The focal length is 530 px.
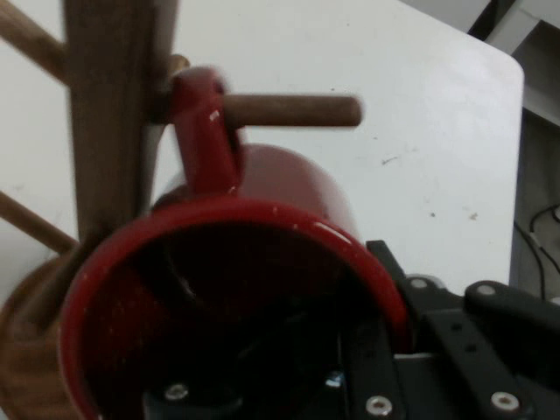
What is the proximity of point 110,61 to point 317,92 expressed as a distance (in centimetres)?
42.7

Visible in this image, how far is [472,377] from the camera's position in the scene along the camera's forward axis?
0.099 metres

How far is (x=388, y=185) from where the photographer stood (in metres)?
0.514

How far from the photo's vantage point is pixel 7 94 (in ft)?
1.429

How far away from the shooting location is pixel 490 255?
50.8 centimetres

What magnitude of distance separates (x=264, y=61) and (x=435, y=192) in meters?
0.217

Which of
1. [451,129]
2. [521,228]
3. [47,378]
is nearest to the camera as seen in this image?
[47,378]

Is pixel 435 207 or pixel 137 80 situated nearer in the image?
pixel 137 80

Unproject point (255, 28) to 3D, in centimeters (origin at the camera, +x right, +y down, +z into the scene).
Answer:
(-2.6, -19.2, 56.4)

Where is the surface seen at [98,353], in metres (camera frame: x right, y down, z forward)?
(-0.052, 0.041, 0.152)

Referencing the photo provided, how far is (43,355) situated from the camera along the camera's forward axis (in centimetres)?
34.2

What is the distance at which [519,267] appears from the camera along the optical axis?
114.6 centimetres

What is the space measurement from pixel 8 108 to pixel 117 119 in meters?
0.335

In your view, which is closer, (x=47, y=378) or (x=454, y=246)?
(x=47, y=378)

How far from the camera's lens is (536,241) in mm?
1185

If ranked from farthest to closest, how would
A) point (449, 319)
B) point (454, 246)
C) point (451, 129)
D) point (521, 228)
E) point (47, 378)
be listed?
point (521, 228) > point (451, 129) > point (454, 246) > point (47, 378) > point (449, 319)

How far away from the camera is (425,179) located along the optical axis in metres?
0.531

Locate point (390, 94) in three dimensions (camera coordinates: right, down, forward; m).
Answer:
(0.120, -0.126, 0.578)

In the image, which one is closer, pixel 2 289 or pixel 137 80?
pixel 137 80

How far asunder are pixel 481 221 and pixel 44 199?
0.397 meters

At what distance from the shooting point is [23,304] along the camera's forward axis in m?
0.353

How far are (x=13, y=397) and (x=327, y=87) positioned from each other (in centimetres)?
39.5
